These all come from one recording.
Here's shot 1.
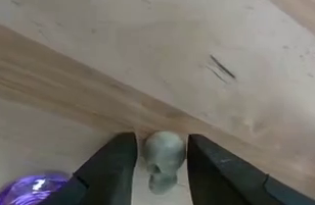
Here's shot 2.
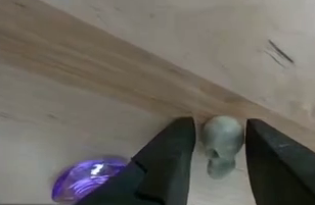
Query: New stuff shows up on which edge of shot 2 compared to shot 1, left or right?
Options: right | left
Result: left
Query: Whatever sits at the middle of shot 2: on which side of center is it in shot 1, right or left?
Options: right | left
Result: left
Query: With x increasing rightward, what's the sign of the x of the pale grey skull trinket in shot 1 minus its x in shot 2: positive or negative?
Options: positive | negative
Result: negative
